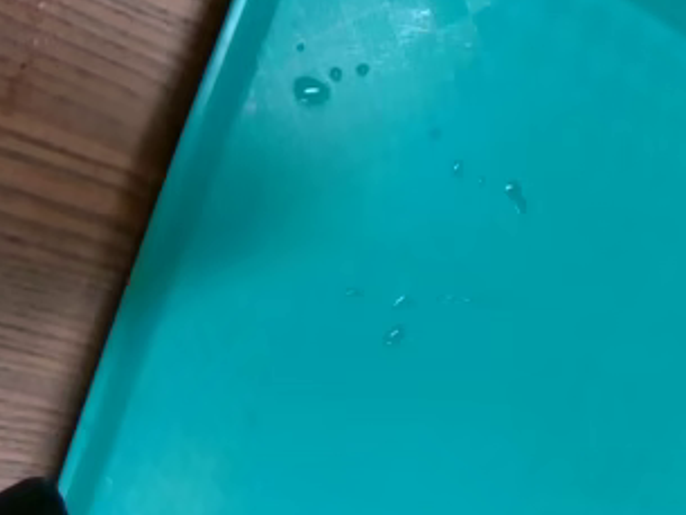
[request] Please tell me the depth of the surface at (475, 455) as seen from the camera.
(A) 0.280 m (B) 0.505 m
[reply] (A) 0.280 m
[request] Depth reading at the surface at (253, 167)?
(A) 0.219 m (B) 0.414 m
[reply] (A) 0.219 m
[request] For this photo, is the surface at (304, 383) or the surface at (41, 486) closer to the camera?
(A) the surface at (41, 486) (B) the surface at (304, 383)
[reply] (A) the surface at (41, 486)
